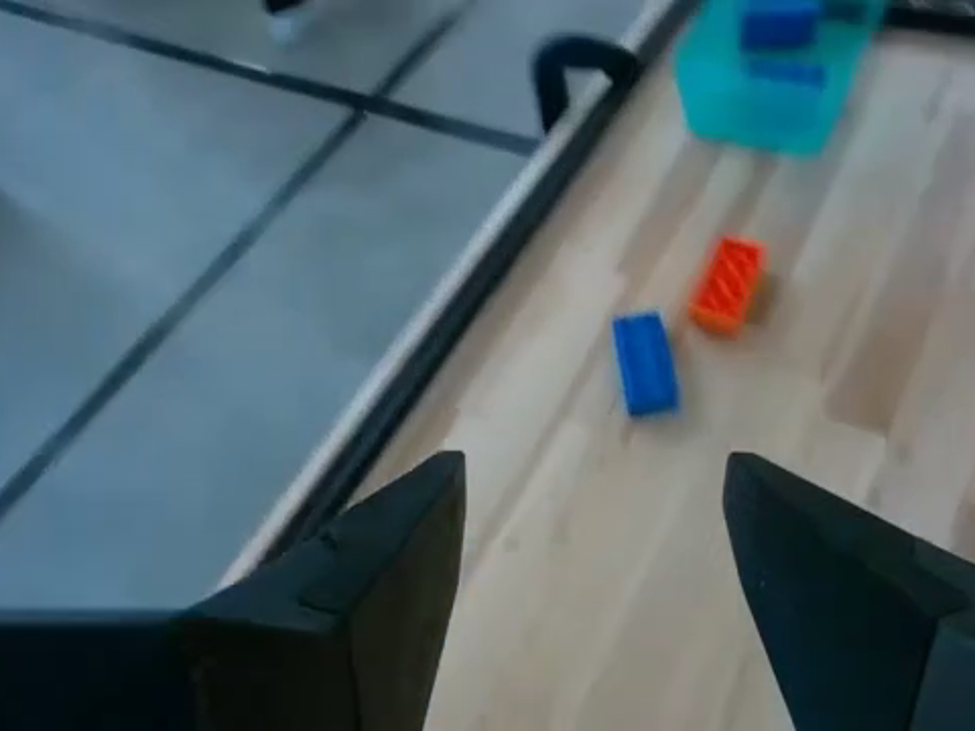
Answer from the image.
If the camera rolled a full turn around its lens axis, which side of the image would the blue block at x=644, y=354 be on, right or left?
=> Right.
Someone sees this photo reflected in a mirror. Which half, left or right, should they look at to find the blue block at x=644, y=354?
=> Left.
